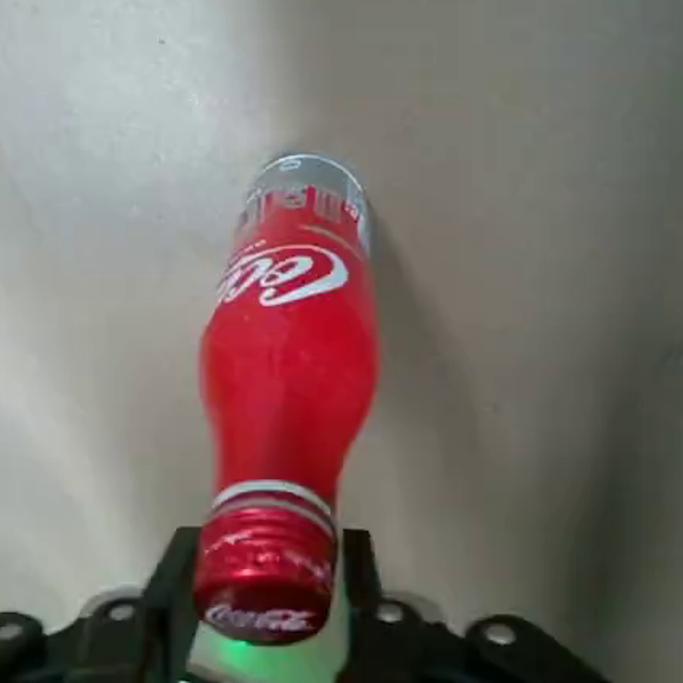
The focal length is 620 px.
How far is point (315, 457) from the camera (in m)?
0.14
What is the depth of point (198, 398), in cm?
33.1
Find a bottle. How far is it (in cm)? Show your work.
Pixel: (289, 351)
Edge pixels: (203, 397), (373, 401)
Size in the image = √((373 − 203)² + (401 − 397)²) = 170 px
True size ≈ 4.5 cm
Depth = focal length × true size / size in the image = 620 × 4.5 / 170 = 16.4 cm
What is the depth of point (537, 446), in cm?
33.7
